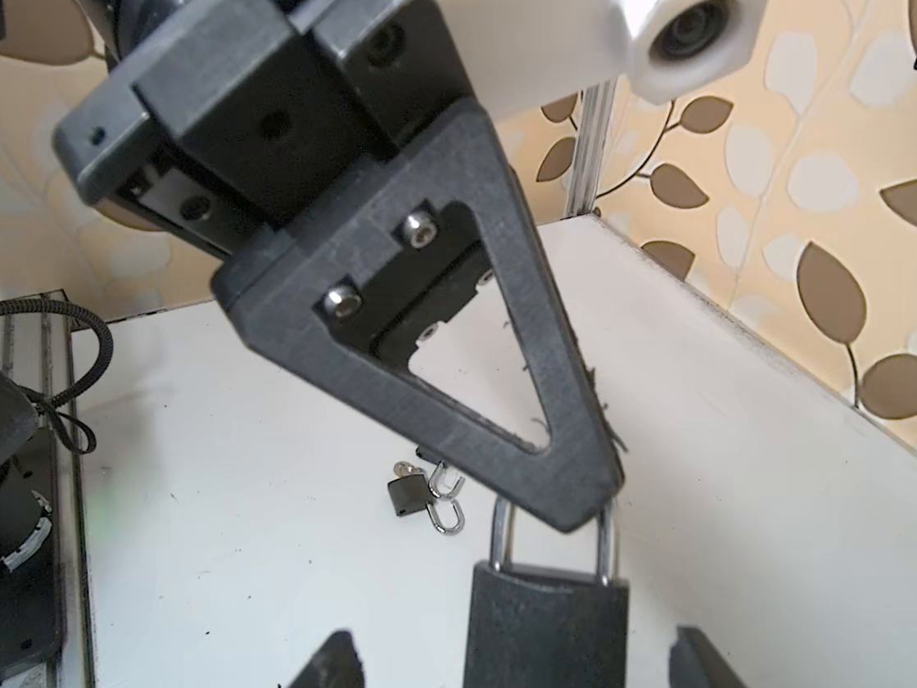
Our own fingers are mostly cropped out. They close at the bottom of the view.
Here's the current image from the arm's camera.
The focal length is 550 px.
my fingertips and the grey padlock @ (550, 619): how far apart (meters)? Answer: ~0.012 m
